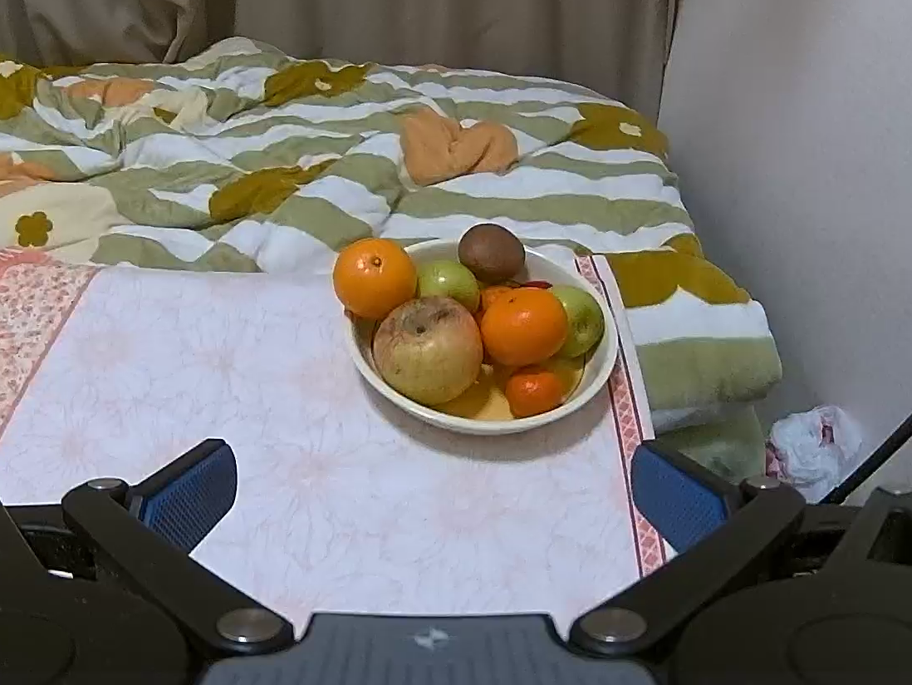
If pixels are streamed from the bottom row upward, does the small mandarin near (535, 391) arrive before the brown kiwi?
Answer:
yes
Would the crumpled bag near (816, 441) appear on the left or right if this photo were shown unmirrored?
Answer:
right
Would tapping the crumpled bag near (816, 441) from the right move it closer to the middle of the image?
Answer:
yes
